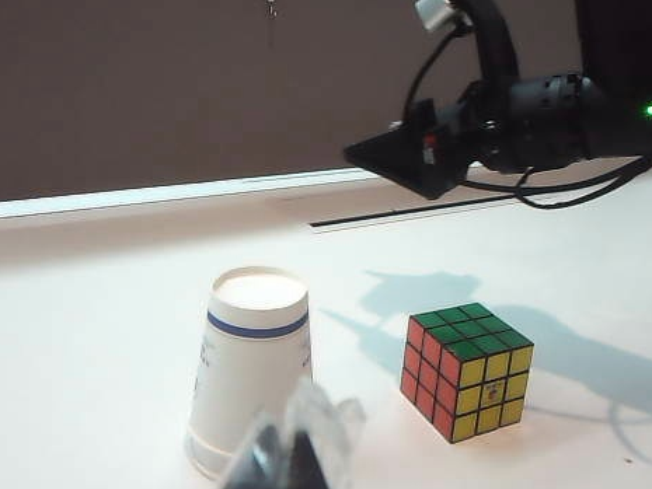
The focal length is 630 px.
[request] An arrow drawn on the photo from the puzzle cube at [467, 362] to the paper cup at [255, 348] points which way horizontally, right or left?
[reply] left
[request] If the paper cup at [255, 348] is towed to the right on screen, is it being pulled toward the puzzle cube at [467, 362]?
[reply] yes
